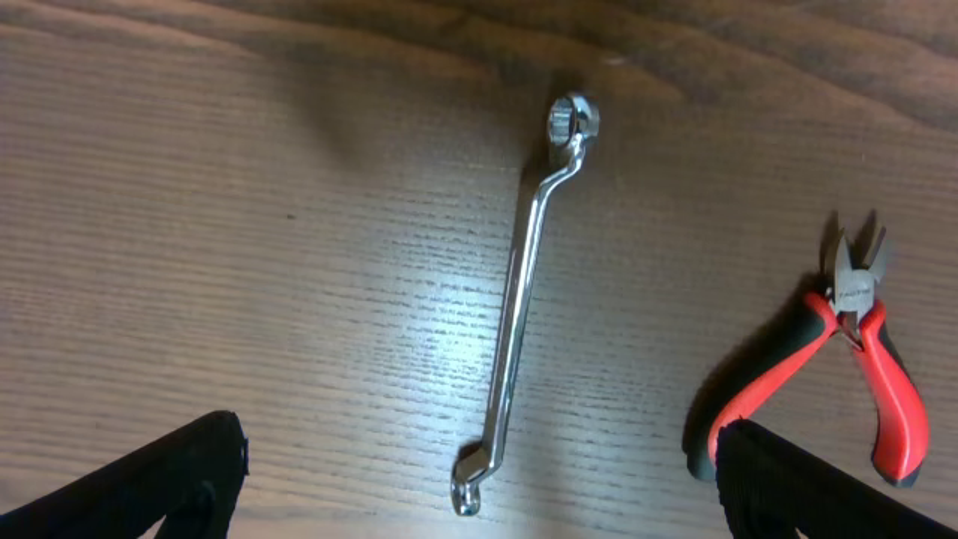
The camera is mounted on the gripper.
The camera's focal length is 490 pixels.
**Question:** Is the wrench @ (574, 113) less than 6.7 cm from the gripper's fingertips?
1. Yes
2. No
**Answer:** 2

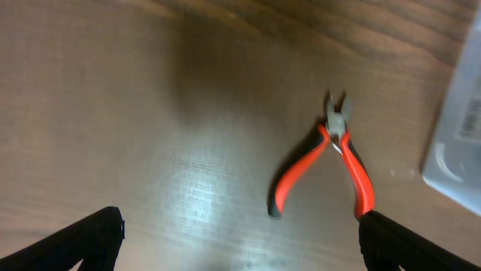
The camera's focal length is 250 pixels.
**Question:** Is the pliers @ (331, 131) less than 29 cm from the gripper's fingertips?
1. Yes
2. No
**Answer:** 1

